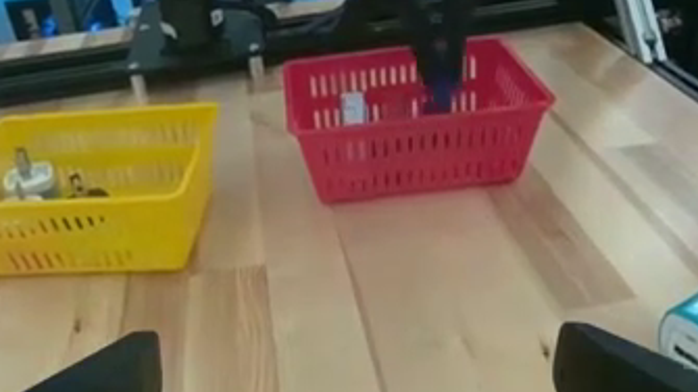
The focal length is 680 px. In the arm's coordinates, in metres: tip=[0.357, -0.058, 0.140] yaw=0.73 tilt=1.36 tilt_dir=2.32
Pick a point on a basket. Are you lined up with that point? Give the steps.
Basket: at (417, 159)
Going straight down, the gripper lands: below the picture
Error right in the picture ≈ 0.045 m
Error up in the picture ≈ 0.279 m
Picture right, in the arm's axes = (cos(yaw), sin(yaw)) = (cos(0.73), sin(0.73)) = (0.745, 0.667)
Picture up, in the arm's axes = (-sin(yaw), cos(yaw)) = (-0.667, 0.745)
Move = error right × picture right + error up × picture up = 0.045 × (0.745, 0.667) + 0.279 × (-0.667, 0.745) = (-0.153, 0.238) m
New position = tip + move = (0.357, -0.058) + (-0.153, 0.238) = (0.204, 0.180) m
Length of the move = √((-0.153)² + 0.238²) = 0.283 m
Lined up (within 0.02 m)? 0.283 ≥ 0.02, so no
